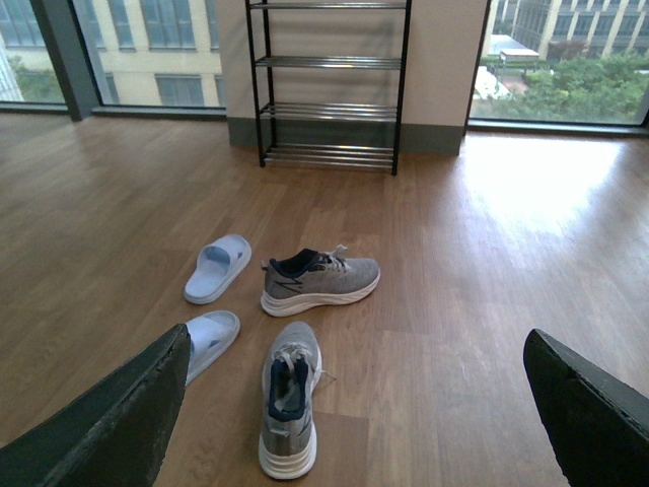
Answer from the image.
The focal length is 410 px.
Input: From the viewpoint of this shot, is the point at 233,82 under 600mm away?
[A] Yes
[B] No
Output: B
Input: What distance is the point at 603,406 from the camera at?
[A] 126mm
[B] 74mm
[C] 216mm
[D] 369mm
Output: B
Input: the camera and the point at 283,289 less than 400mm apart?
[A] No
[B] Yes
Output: A
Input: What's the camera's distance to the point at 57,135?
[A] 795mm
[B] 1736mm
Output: B
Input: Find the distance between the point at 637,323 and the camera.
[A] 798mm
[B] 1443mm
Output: A
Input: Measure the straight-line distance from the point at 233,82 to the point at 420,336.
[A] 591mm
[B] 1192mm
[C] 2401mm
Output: B
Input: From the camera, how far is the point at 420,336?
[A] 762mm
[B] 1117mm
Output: A
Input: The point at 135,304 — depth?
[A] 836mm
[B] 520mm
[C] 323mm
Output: A
